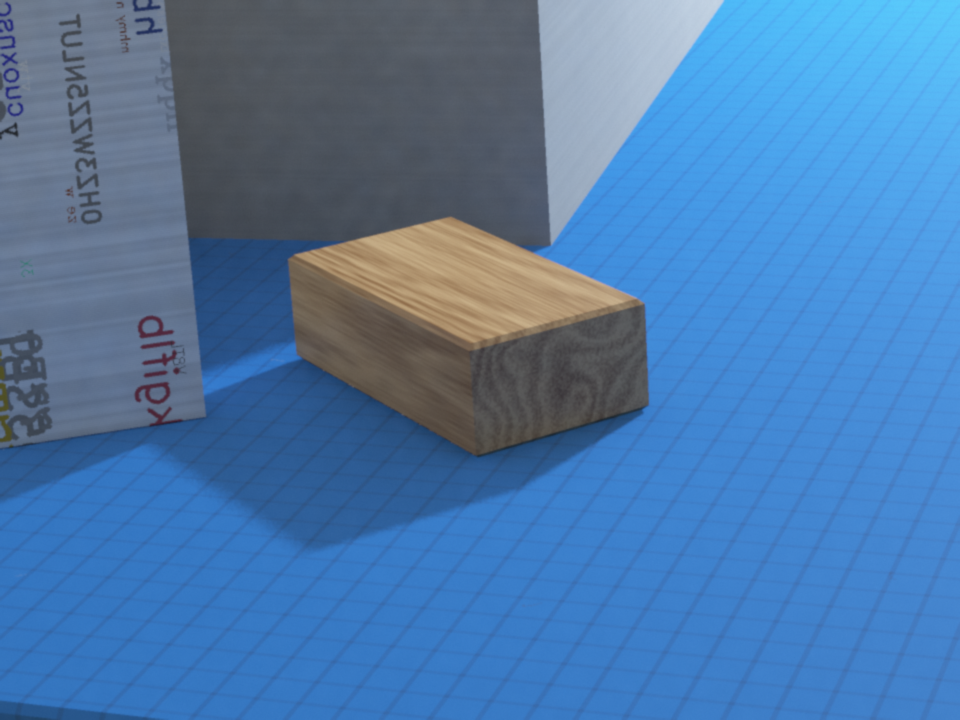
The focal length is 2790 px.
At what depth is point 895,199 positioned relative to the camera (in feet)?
3.062

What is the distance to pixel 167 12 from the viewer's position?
91.3 cm

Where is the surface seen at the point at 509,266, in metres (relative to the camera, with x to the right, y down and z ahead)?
(0.008, -0.026, 0.789)

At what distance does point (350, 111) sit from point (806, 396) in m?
0.212

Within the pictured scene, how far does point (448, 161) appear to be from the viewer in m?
0.907

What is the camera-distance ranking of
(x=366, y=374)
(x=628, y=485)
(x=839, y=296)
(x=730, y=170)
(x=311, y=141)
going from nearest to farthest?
(x=628, y=485), (x=366, y=374), (x=839, y=296), (x=311, y=141), (x=730, y=170)

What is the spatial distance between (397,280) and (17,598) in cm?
16.0

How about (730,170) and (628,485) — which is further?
(730,170)

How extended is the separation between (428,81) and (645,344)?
0.569ft

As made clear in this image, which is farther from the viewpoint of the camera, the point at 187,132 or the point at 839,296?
the point at 187,132

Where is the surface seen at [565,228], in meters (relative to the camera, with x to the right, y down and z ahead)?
(0.028, -0.044, 0.925)

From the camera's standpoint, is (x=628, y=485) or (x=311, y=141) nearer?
(x=628, y=485)

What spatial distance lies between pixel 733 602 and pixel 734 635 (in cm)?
1.7

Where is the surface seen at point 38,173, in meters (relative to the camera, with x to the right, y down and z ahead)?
(-0.118, -0.050, 0.746)

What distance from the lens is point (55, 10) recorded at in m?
0.733

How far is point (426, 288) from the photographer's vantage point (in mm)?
776

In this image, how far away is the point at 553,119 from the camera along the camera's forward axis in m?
0.906

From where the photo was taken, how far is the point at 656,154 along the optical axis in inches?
39.36

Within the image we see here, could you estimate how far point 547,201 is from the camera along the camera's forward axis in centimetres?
90.3

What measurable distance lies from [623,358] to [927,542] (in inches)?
4.59

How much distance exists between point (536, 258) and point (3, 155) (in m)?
0.154

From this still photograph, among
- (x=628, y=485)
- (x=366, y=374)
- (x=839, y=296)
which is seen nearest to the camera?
(x=628, y=485)

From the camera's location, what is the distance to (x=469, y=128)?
35.48 inches
